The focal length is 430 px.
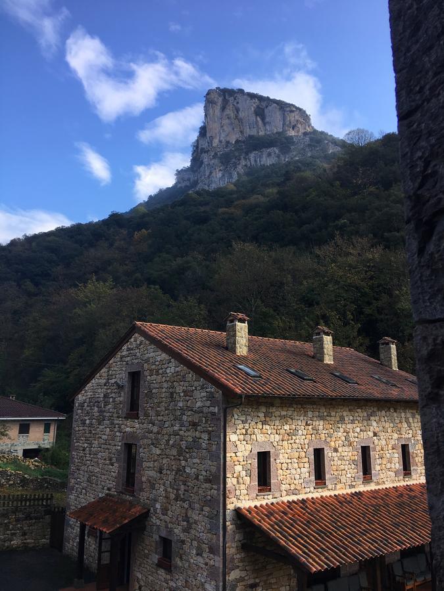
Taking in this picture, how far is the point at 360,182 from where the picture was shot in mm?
43625

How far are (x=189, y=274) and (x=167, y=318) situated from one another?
8.18 m

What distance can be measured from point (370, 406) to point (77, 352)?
30.1m

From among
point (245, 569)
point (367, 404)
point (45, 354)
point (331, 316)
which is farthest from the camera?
point (45, 354)

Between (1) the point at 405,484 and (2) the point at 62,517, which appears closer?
(1) the point at 405,484

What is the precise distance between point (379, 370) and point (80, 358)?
27721mm

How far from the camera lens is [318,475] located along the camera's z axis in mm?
13211

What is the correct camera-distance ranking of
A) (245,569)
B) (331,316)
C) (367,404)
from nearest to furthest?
(245,569) → (367,404) → (331,316)

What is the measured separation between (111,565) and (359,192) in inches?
1545

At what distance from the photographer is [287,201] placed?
47.7 m

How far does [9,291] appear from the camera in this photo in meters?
54.4

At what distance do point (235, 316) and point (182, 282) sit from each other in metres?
29.9

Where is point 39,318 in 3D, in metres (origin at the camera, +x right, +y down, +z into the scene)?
(-19.62, 2.51, 46.34)

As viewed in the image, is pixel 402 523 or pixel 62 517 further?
pixel 62 517

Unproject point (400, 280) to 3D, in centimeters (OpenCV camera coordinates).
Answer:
(1253, -104, 3036)

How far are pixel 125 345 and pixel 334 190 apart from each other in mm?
34792

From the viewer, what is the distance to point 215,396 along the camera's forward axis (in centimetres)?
1165

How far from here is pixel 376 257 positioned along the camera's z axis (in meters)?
32.2

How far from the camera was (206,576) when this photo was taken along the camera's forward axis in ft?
35.2

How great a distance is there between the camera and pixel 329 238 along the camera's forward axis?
39.9m

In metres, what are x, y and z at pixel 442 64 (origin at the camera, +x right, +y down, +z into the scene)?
(0.83, -0.87, 1.62)

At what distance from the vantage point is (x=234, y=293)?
35812mm

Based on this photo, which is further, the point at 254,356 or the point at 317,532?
the point at 254,356
